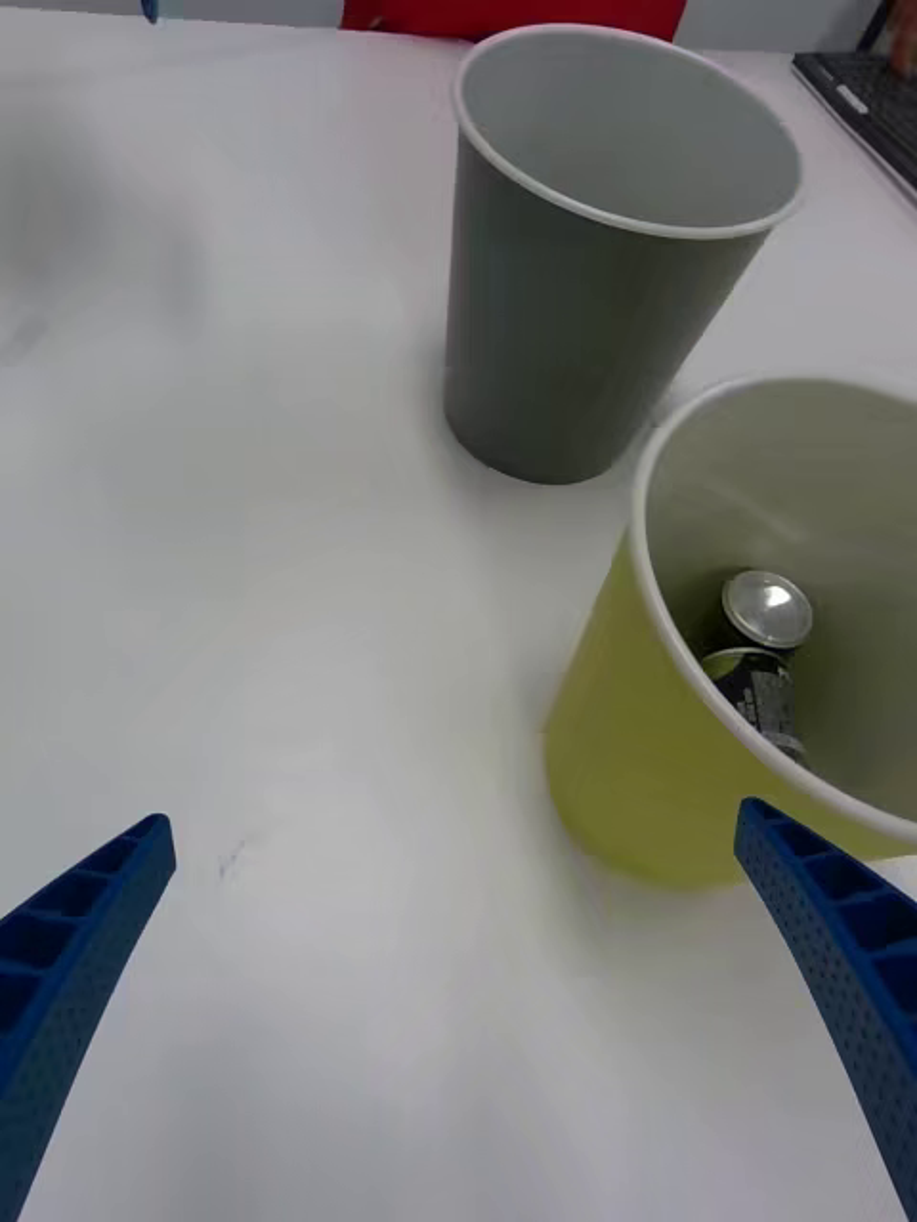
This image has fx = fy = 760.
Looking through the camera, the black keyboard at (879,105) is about 92.0 centimetres away.
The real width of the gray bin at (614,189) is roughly 17.1 centimetres.
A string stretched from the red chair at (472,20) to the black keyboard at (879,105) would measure 51.2 centimetres.
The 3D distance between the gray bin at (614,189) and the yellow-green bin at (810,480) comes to 28.8 centimetres.
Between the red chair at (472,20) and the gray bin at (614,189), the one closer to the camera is the gray bin.
